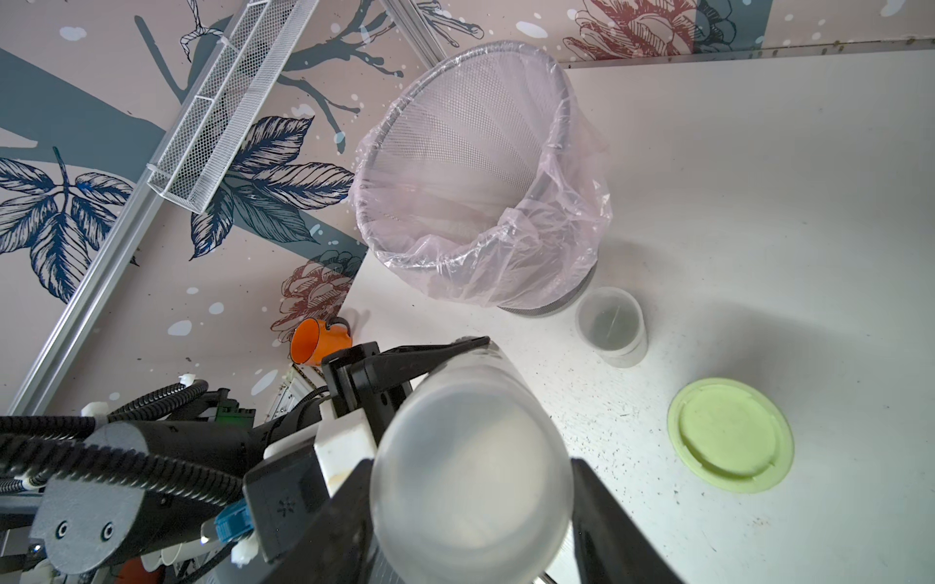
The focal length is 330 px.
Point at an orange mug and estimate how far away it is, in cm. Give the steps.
Location: (319, 337)
Edges: (290, 343), (351, 340)
Span in pixels = sqrt((351 - 290)^2 + (343 - 340)^2) = 61 px
Physical span ≈ 11.8 cm
Distance = focal length * physical span / span in pixels = 330 * 11.8 / 61 = 63.8 cm
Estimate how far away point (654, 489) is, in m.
0.38
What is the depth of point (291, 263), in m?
0.71
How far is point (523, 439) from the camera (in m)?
0.09
